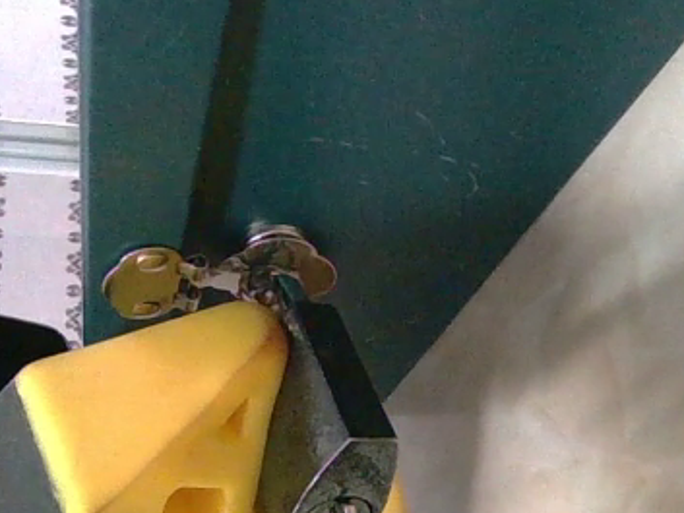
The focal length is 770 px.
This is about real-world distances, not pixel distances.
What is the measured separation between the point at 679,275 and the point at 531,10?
39 mm

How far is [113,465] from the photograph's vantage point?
3.69 inches

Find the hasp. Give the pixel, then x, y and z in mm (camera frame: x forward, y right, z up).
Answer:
(276, 254), at (124, -11, 0)

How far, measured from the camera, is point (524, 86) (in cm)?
10.5

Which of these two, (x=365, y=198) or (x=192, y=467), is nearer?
(x=192, y=467)

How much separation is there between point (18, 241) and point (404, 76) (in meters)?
0.771

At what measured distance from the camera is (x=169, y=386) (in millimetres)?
103

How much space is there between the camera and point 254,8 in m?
0.088

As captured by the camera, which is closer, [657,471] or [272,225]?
[657,471]

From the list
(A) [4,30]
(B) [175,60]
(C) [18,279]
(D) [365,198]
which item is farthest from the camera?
(C) [18,279]

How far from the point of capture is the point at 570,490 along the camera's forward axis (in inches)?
4.69

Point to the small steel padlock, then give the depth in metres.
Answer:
[330,428], 0.103 metres

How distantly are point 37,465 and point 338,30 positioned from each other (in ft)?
0.221

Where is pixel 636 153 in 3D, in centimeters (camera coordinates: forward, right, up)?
(10.8, 4.2, 1.5)

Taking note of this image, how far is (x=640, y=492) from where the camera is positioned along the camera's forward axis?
103mm

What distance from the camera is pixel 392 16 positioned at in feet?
0.303

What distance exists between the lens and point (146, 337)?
4.35 inches

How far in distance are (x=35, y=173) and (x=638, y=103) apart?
807 mm

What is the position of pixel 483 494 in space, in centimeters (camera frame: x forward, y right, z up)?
(14.6, 2.8, -4.7)
